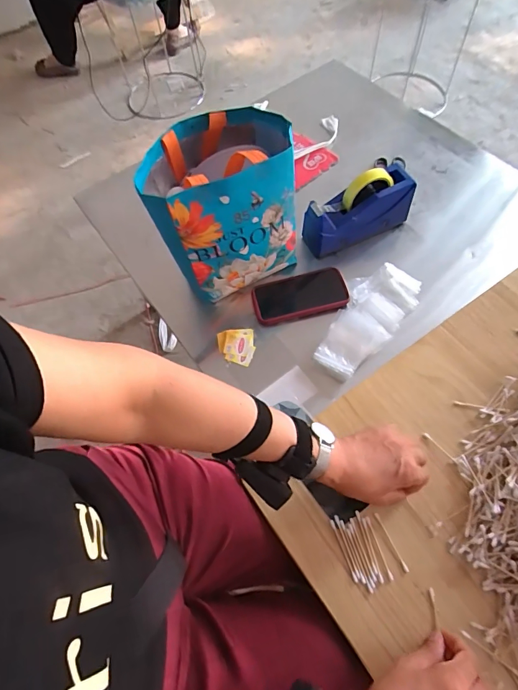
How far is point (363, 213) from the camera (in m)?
0.716
